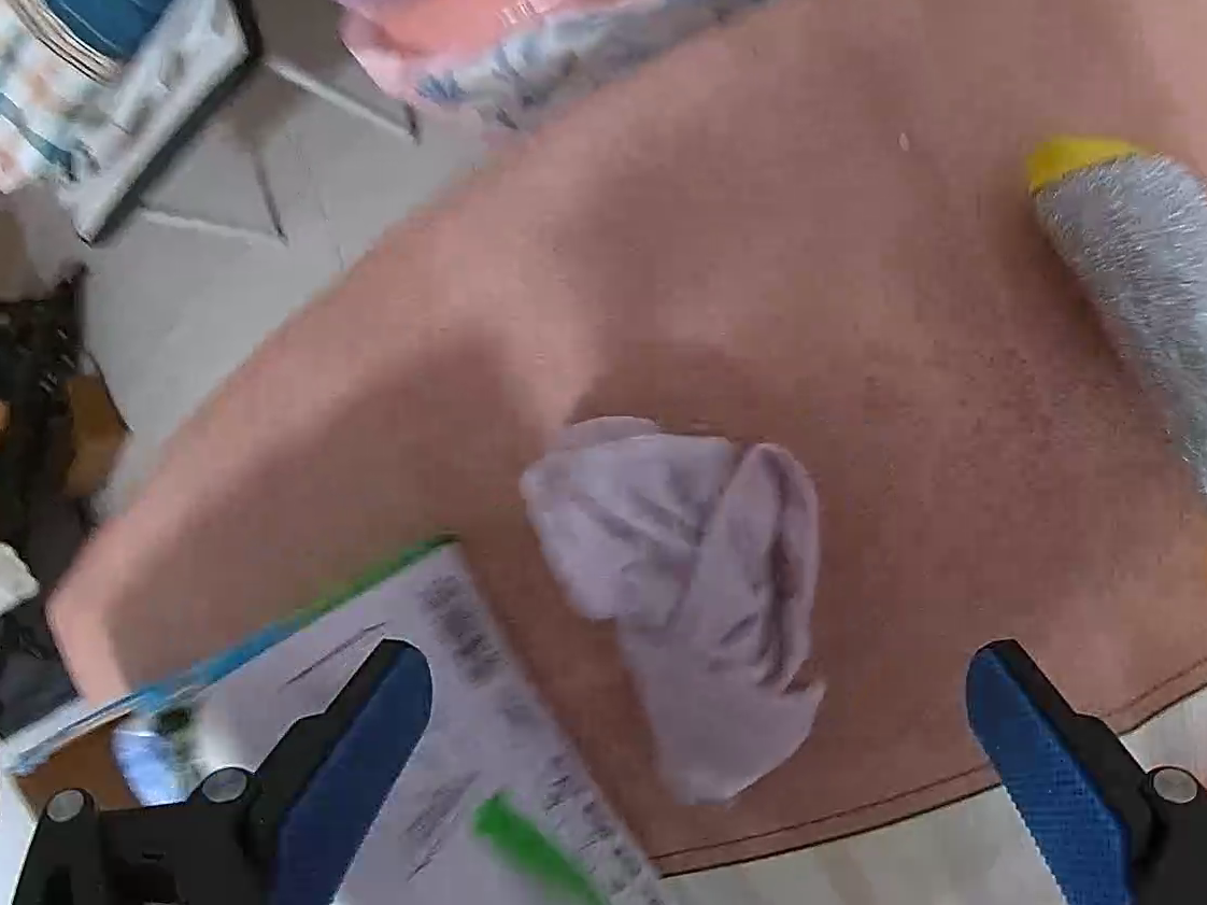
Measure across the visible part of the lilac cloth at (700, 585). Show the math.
Physical size ~ 5.2 cm
Edges: (618, 630), (816, 524)
Size in the image = sqrt((816 - 618)**2 + (630 - 524)**2) = 225 px
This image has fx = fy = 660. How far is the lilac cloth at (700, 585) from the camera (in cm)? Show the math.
Depth = focal length * physical size / size in the image = 660 * 5.2 / 225 = 15.3 cm
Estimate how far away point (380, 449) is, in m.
0.191
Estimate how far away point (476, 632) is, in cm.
18.2
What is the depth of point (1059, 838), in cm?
6.8
